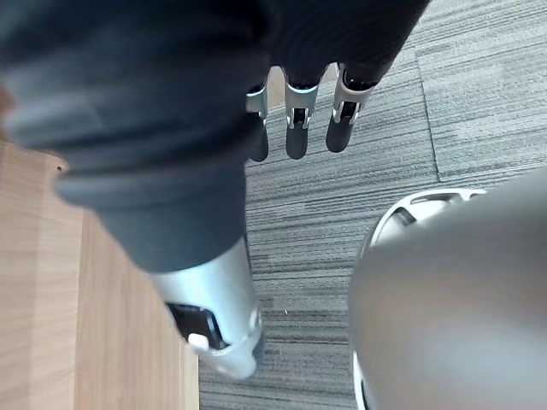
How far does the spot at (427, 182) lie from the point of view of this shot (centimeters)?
approx. 53.1 centimeters

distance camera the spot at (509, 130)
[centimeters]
approx. 49.4 centimeters

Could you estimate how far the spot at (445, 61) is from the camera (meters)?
approx. 0.551 meters

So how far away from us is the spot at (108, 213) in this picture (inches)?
approx. 1.8 inches

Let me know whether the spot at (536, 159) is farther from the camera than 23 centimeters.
yes

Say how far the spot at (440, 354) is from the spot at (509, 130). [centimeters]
approx. 61.8 centimeters

